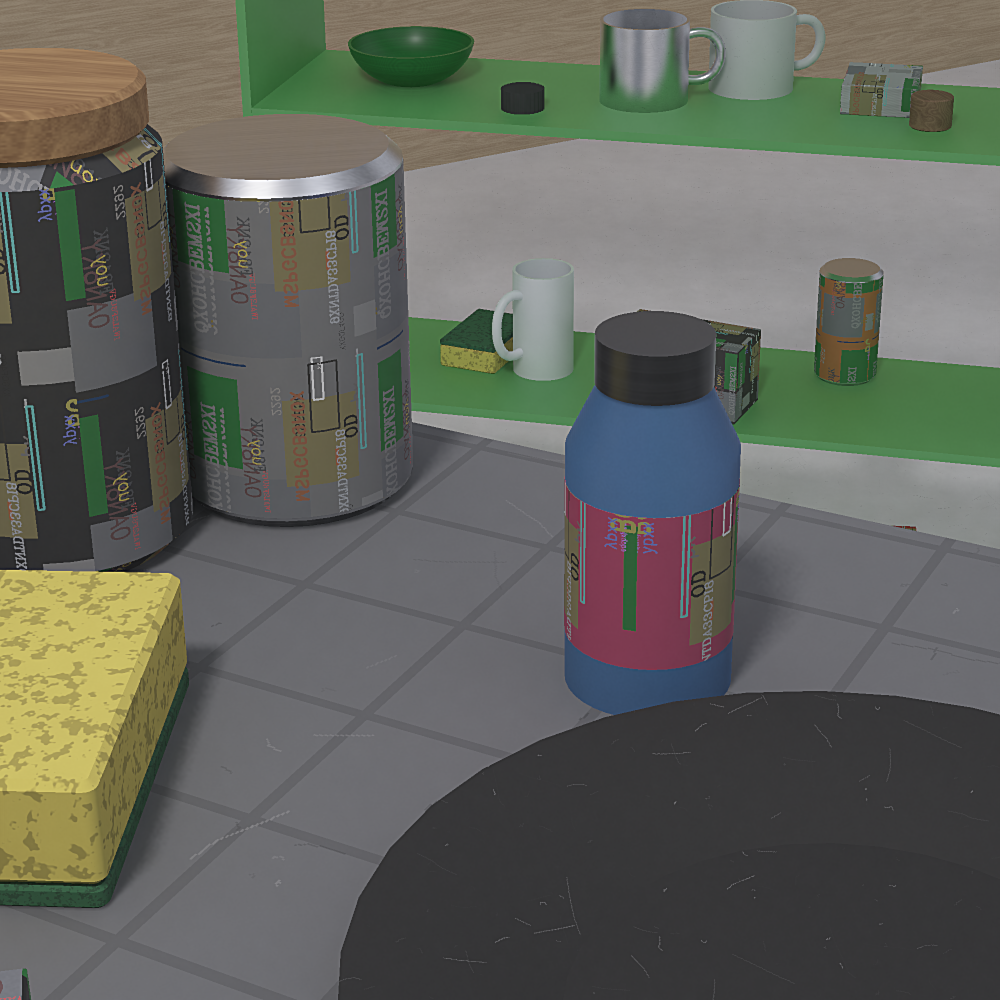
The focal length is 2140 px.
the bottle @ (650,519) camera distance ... 53 cm.
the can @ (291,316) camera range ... 62 cm.
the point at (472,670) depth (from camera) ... 58 cm.
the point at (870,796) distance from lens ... 50 cm.
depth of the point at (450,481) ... 68 cm.
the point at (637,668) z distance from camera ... 55 cm.
